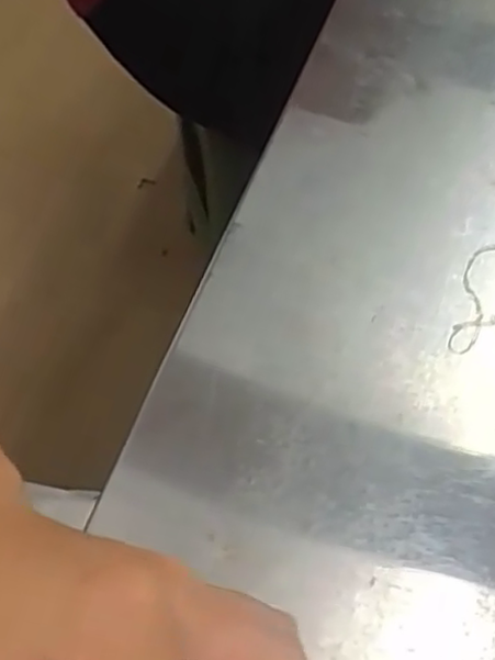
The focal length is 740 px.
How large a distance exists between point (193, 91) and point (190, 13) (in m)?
0.078

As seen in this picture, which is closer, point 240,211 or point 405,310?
point 405,310

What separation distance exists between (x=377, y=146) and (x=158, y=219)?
3.360ft

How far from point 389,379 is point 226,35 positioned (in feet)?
1.679

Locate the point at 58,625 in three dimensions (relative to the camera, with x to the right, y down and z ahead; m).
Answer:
(-0.051, 0.081, 0.202)

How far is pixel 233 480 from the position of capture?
1.047 feet

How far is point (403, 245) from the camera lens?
37.3cm

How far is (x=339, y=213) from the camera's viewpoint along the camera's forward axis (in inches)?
15.46

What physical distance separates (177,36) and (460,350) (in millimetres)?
533

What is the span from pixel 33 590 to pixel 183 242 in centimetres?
114.9

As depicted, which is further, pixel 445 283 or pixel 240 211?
pixel 240 211

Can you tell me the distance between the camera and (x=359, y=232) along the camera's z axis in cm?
38.2

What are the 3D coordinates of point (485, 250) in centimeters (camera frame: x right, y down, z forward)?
(11.8, -3.9, 36.1)

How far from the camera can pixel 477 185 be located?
0.388 metres

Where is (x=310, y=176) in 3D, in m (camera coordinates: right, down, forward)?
(0.035, -0.080, 0.409)

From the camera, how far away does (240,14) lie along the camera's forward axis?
722 mm

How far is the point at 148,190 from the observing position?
1440mm

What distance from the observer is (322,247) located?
376mm

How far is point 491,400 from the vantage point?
316 millimetres

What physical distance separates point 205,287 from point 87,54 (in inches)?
67.90
